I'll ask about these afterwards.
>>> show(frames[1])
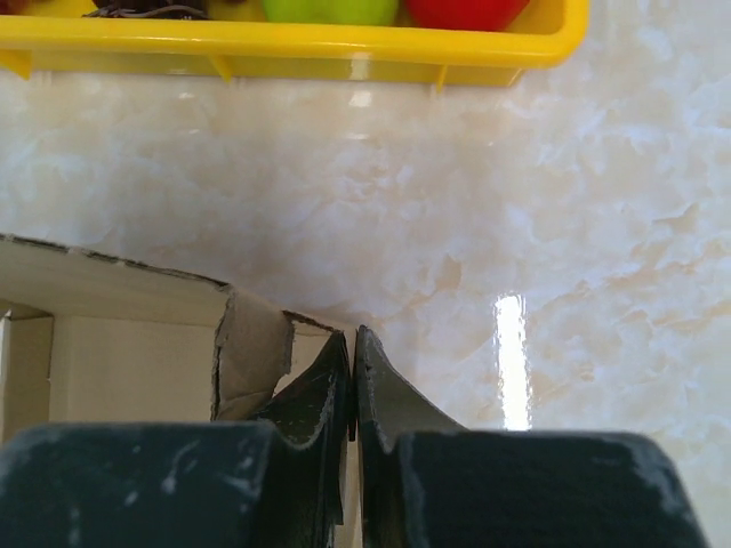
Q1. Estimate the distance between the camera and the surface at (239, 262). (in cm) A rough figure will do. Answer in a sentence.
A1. The photo places the surface at (239, 262) at a depth of 27cm.

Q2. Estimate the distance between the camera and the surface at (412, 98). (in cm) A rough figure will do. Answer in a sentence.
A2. The distance from the camera to the surface at (412, 98) is 27cm.

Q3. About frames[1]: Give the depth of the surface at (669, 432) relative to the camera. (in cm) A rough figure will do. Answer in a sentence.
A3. The range from the camera to the surface at (669, 432) is 26cm.

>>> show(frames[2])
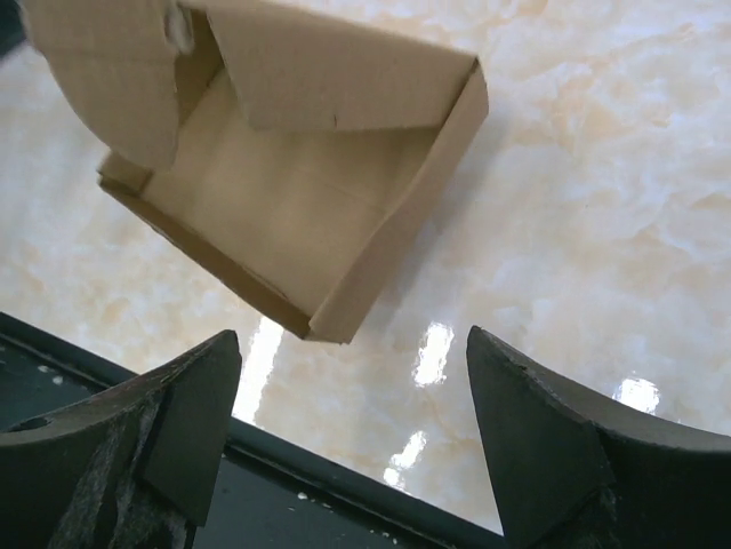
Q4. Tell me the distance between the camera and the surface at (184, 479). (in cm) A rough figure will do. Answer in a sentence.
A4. The distance between the lens and the surface at (184, 479) is 10cm.

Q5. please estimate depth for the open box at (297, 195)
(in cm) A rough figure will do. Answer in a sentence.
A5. Measured from the camera, the open box at (297, 195) is 25cm away.

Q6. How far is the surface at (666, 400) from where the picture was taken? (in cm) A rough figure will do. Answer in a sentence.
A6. The z-distance from the camera to the surface at (666, 400) is 20cm.

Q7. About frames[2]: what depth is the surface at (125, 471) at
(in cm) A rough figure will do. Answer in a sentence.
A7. From where the picture was taken, the surface at (125, 471) is about 7cm away.

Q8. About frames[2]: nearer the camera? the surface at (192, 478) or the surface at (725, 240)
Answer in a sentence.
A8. The nearer to the camera, of the surface at (192, 478) and the surface at (725, 240), is the surface at (192, 478).

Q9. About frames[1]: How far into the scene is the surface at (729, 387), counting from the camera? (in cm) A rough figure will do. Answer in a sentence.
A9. The scene depth at the surface at (729, 387) is 26cm.

